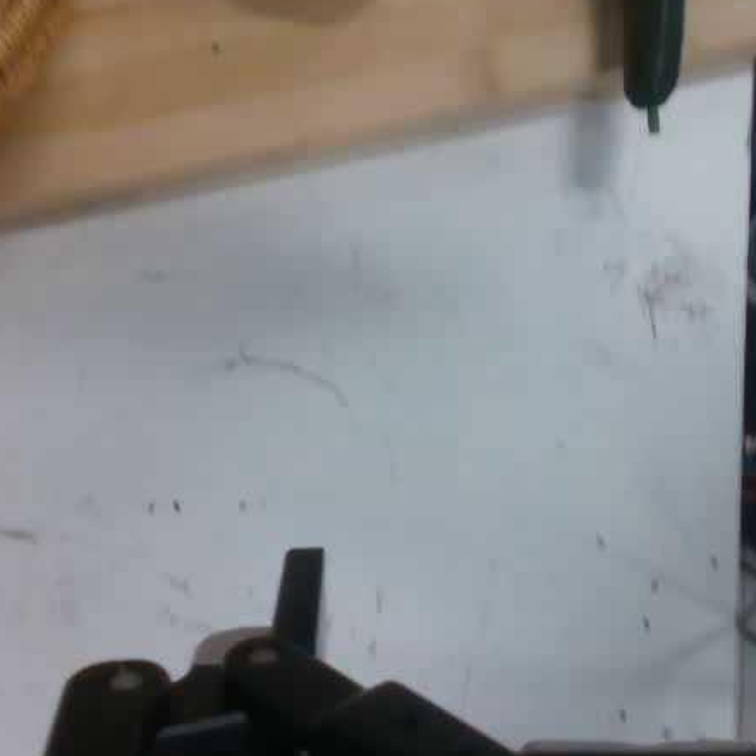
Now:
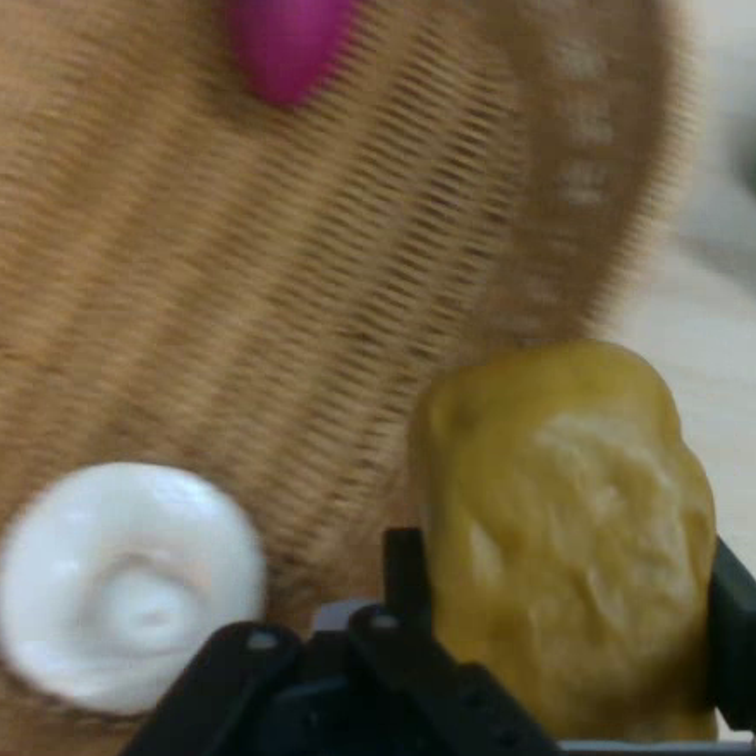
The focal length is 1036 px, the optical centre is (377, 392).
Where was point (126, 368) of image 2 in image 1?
out of view
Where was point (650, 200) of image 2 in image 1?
out of view
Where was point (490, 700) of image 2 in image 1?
on the gripper
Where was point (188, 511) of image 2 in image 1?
out of view
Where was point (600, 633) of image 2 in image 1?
out of view
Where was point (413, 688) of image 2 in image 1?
on the gripper
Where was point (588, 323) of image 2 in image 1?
out of view
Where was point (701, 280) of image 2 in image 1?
out of view
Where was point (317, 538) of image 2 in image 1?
out of view
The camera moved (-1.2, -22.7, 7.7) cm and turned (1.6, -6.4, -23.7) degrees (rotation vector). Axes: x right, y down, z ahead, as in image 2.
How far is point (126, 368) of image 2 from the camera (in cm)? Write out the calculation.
In image 1: out of view, so can't triangulate
Estimated depth: about 36.6 cm
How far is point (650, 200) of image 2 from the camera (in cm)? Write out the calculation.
In image 1: out of view, so can't triangulate
Estimated depth: about 29.8 cm
